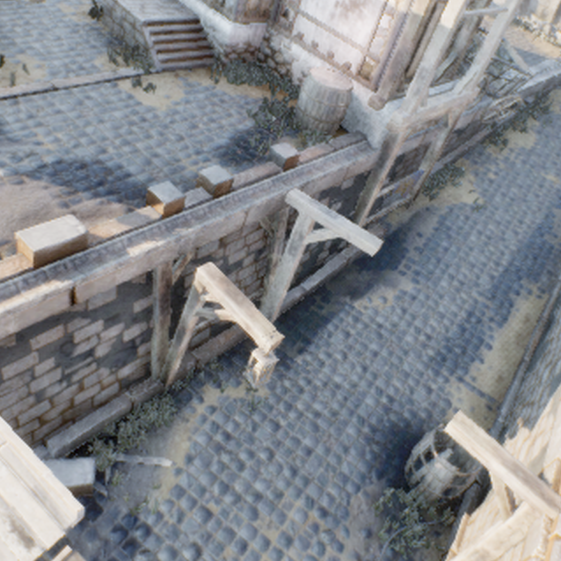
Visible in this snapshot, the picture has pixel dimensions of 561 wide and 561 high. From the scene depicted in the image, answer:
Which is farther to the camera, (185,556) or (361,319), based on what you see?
(361,319)

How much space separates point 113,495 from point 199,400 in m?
2.16

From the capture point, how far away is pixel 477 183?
16.2 metres

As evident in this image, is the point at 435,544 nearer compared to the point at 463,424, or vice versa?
the point at 463,424

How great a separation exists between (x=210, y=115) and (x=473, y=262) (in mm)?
7680

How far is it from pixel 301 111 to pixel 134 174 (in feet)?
13.0

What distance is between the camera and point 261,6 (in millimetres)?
12079

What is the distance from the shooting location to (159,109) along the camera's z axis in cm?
1052

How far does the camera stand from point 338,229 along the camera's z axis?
9.34 m

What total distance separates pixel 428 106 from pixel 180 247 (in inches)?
251

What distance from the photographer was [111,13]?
12.1 metres

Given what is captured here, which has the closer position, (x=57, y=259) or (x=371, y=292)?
(x=57, y=259)

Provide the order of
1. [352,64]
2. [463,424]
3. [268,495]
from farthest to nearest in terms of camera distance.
[352,64] > [268,495] > [463,424]

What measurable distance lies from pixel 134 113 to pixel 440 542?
9161 mm

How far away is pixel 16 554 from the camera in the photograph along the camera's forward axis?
4689mm

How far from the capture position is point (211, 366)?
10594mm

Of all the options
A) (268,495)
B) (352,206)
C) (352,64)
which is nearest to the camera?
(268,495)

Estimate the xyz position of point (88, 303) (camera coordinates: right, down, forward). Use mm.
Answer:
(-2646, 286, 7797)

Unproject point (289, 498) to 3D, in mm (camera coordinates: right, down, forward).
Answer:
(139, 3516, 9486)

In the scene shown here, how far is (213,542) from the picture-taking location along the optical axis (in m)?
8.70

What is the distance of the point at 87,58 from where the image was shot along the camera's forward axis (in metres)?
11.1

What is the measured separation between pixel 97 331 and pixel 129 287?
77cm

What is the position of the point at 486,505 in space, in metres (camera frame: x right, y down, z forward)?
(3.29, 3.56, 9.31)
